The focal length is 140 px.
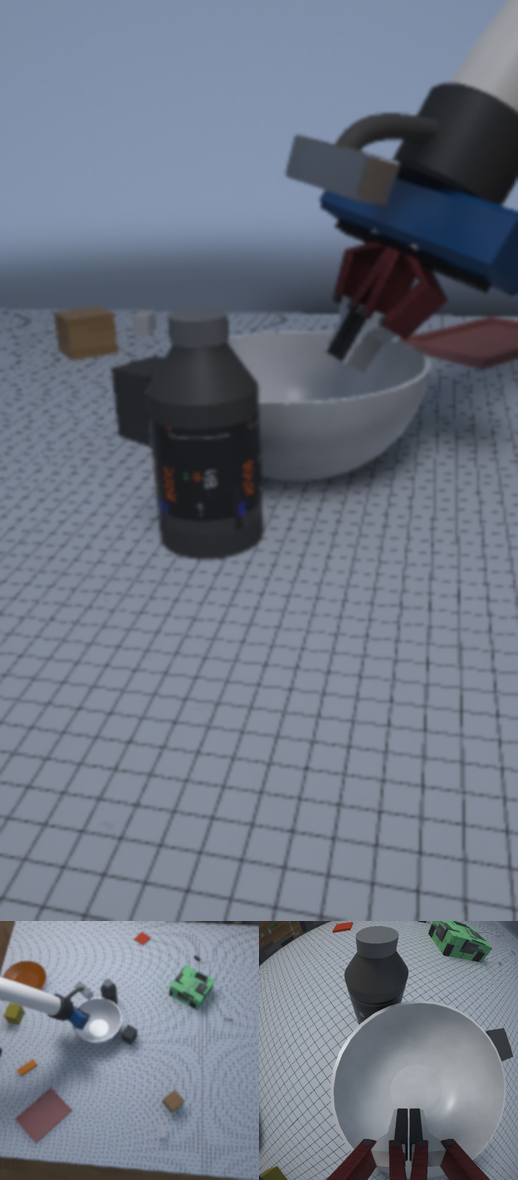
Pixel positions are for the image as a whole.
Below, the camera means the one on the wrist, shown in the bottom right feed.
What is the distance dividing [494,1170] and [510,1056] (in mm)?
228

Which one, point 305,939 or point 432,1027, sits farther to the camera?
point 305,939

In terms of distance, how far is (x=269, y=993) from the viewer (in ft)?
0.649

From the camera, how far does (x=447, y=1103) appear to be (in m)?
0.157

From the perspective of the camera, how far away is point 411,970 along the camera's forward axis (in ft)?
0.718

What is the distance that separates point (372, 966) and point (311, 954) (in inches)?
10.76

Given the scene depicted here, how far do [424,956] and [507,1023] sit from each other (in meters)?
0.226

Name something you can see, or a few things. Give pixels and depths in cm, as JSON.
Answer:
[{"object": "bowl", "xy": [421, 1075], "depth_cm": 16.9}, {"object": "tile", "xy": [342, 927], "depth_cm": 24.8}, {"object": "box", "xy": [458, 940], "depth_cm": 19.2}, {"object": "bottle", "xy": [375, 972], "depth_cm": 8.8}]

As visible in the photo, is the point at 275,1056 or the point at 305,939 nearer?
the point at 275,1056

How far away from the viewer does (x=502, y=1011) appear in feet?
0.700

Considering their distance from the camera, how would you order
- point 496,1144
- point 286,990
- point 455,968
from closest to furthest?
point 496,1144 → point 286,990 → point 455,968

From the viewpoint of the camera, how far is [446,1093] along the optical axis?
162 mm

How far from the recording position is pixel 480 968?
0.243 m

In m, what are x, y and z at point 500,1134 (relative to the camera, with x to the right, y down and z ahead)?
(0.194, 0.151, 0.149)

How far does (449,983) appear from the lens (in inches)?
8.54

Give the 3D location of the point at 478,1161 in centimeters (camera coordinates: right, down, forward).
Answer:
(14.4, 18.9, 13.7)

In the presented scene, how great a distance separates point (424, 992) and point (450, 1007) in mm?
101

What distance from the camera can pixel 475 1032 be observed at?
12.6 centimetres
